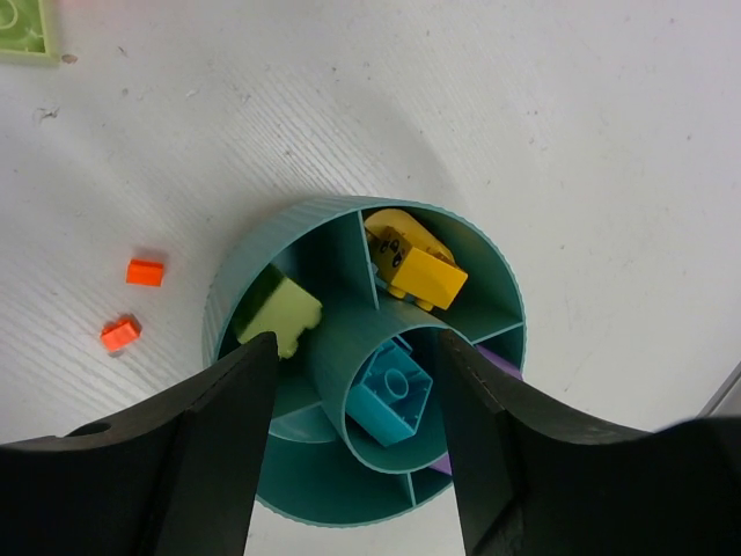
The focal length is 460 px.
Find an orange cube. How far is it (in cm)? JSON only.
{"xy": [145, 272], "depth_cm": 22.4}
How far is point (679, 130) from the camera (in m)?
0.371
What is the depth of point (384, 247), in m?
0.212
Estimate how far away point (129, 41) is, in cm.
21.2
